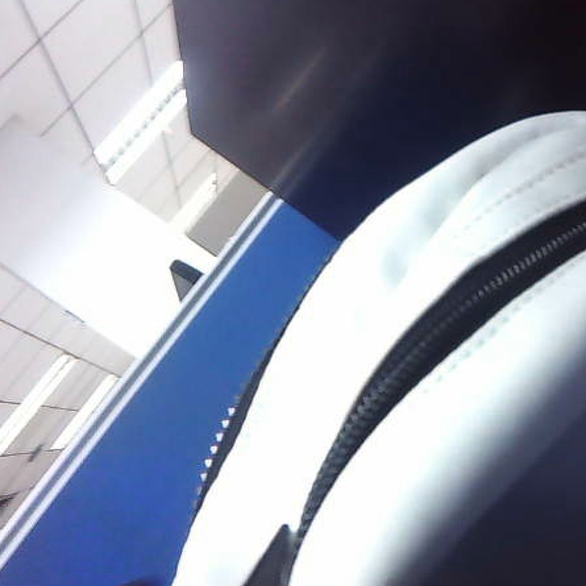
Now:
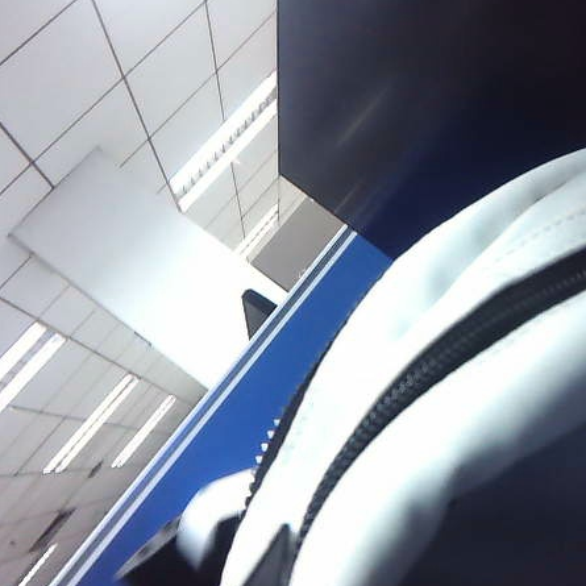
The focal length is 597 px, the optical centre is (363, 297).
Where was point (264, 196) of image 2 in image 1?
[199, 166]
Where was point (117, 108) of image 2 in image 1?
[34, 73]
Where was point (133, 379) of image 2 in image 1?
[70, 360]
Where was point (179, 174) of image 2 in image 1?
[105, 143]
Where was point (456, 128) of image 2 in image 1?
[361, 82]
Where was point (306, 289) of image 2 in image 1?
[232, 256]
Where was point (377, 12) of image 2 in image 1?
out of view
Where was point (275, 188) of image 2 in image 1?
[211, 157]
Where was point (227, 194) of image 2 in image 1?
[159, 163]
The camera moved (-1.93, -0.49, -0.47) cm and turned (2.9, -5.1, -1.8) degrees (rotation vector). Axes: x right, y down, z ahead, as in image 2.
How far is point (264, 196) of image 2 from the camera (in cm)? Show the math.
Same point in image 1: (199, 166)
Lens distortion: small
Without the rotation = (199, 166) rotated by (-2.9, 5.1, 1.8) degrees = (260, 196)
Parallax in x = 260 - 264 = -4 px, too small to triangulate
Depth by eye ≈ 422.8 cm
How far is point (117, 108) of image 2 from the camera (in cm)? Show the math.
Same point in image 1: (34, 73)
Lens distortion: small
Without the rotation = (34, 73) rotated by (-2.9, 5.1, 1.8) degrees = (111, 107)
Parallax in x = 111 - 117 = -6 px, too small to triangulate
Depth by eye ≈ 247.2 cm
